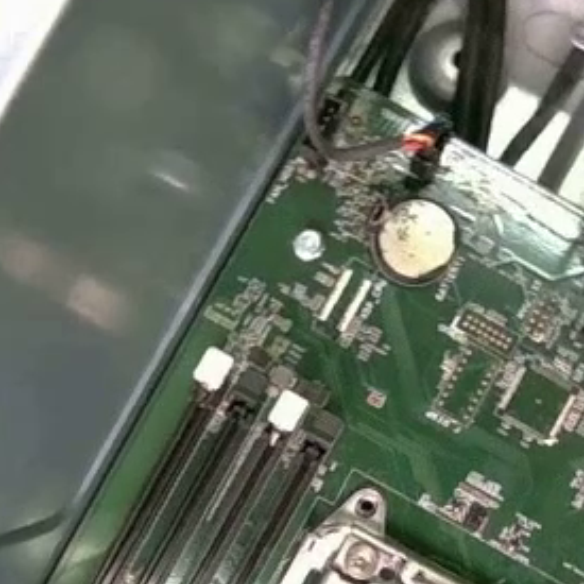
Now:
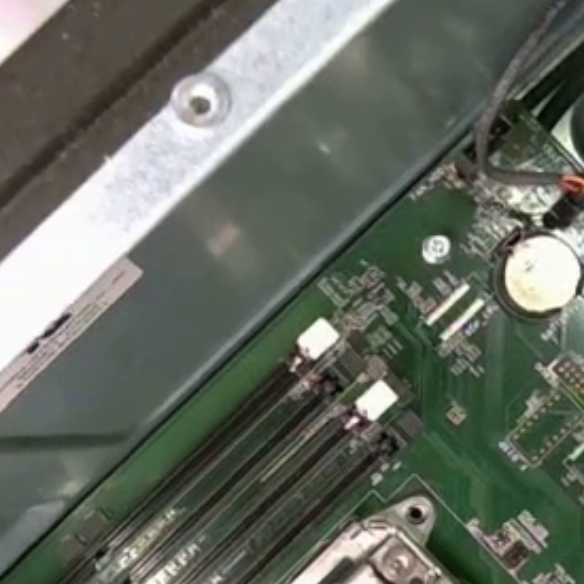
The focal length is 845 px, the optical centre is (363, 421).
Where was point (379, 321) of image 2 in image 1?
[274, 332]
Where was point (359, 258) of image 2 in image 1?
[237, 275]
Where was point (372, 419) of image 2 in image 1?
[291, 430]
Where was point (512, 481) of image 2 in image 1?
[451, 446]
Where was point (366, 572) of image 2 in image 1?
[333, 578]
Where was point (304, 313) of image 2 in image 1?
[198, 345]
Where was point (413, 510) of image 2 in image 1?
[362, 504]
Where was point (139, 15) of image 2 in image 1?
out of view
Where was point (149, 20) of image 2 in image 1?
out of view
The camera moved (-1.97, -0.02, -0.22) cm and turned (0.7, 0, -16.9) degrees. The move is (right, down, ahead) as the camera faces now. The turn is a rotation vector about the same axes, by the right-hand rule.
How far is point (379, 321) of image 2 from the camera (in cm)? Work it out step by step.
Same point in image 1: (274, 332)
Lens distortion: small
Without the rotation = (274, 332) rotated by (-0.7, 0, 16.9) degrees = (302, 320)
Parallax in x = 302 − 379 = -77 px
Pixels from centre = 302 − 363 = -61 px
Depth = (focal length × move right − pixels from centre × move ahead) ÷ parallax = (845 × (-1.97) − (-61) × (-0.22)) ÷ (-77) = (-1664.65 − 13.42) ÷ (-77) = -1678.07 ÷ (-77) = 21.8 cm
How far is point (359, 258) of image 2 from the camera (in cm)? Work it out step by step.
Same point in image 1: (237, 275)
Lens distortion: small
Without the rotation = (237, 275) rotated by (-0.7, 0, 16.9) degrees = (284, 255)
Parallax in x = 284 − 359 = -75 px
Pixels from centre = 284 − 363 = -79 px
Depth = (focal length × move right − pixels from centre × move ahead) ÷ parallax = (845 × (-1.97) − (-79) × (-0.22)) ÷ (-75) = (-1664.65 − 17.38) ÷ (-75) = -1682.03 ÷ (-75) = 22.4 cm
